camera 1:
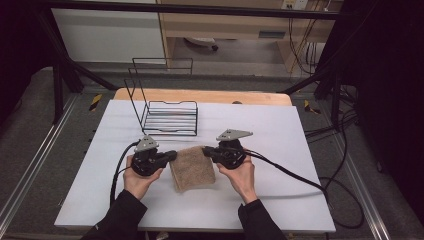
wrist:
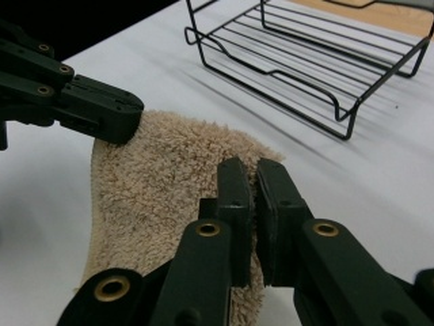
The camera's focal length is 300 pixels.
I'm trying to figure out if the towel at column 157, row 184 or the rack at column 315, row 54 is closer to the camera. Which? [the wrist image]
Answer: The towel is closer.
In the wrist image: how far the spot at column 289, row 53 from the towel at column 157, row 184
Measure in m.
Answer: They're about 0.260 m apart.
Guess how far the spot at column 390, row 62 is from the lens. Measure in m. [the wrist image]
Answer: 0.301 m, roughly.
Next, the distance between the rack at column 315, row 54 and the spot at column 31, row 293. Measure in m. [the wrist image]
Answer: They're about 0.350 m apart.
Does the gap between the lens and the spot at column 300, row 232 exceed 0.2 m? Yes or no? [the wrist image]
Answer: No
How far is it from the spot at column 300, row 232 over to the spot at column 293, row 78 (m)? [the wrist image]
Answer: 0.275 m
